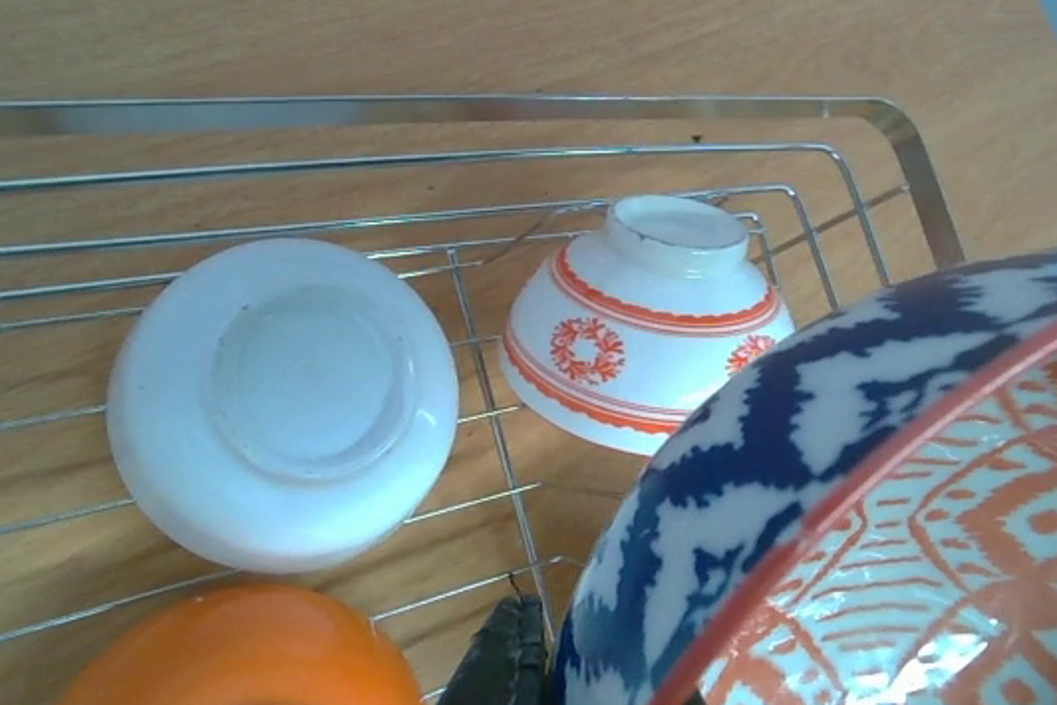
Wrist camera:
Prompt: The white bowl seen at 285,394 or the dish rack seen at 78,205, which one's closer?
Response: The white bowl.

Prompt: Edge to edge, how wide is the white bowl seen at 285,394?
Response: 10.1 cm.

